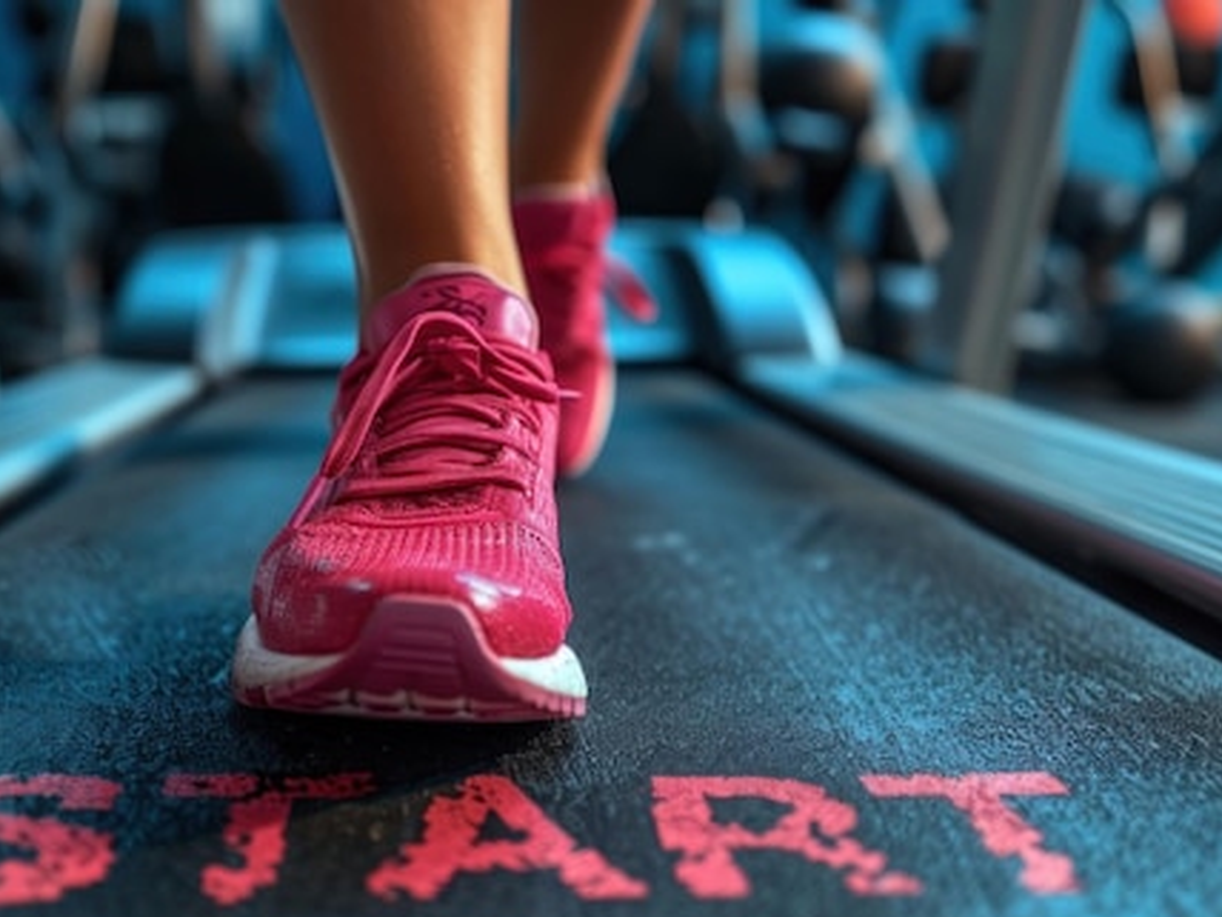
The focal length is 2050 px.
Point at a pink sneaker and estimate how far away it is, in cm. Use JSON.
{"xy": [426, 529], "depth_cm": 62.8}
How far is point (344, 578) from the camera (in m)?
0.595
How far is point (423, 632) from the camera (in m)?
0.576
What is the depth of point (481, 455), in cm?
66.4
